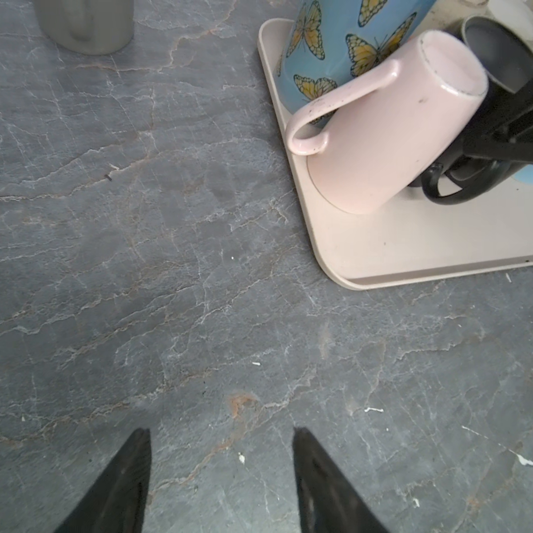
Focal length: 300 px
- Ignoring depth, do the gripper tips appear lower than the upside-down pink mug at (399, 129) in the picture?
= yes
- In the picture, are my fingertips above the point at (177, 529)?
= yes
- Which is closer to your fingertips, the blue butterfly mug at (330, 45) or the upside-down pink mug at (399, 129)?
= upside-down pink mug
